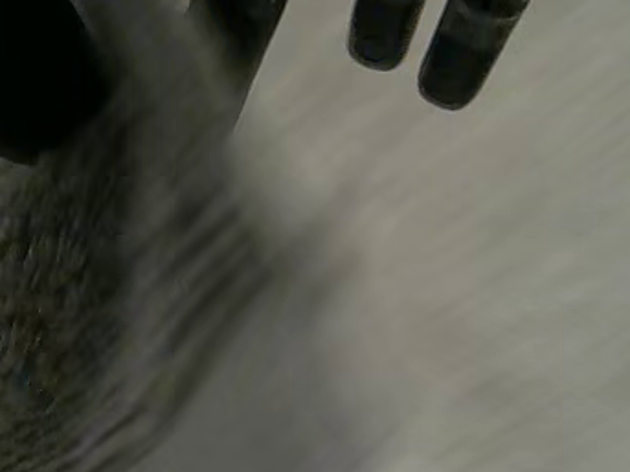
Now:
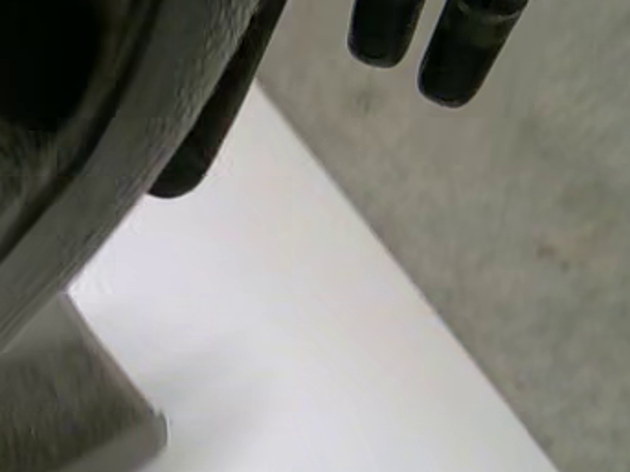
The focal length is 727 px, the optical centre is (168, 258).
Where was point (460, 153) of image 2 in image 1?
[352, 344]
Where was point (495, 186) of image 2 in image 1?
[389, 381]
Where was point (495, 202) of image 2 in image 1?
[390, 398]
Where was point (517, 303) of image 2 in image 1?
out of view
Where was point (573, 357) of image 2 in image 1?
out of view
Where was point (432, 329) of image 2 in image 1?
out of view
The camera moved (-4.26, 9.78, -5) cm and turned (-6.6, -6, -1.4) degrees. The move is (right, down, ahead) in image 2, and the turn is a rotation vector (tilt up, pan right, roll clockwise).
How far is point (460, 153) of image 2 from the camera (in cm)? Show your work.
In image 1: (352, 344)
Lens distortion: small
Without the rotation = (352, 344) rotated by (6.6, 6, 1.4) degrees = (433, 267)
Shift in y = 267 - 153 = 114 px
Pixels from centre = 267 - 258 = 9 px
Depth = (focal length * move down - pixels from centre * move ahead) / shift = (727 * 9.78 - 9 * (-5)) / 114 = (7110.06 - (-45)) / 114 = 7155.06 / 114 = 62.8 cm
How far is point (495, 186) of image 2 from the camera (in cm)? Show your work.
In image 1: (389, 381)
Lens distortion: small
Without the rotation = (389, 381) rotated by (6.6, 6, 1.4) degrees = (469, 306)
Shift in y = 306 - 186 = 120 px
Pixels from centre = 306 - 258 = 48 px
Depth = (focal length * move down - pixels from centre * move ahead) / shift = (727 * 9.78 - 48 * (-5)) / 120 = (7110.06 - (-240)) / 120 = 7350.06 / 120 = 61.3 cm
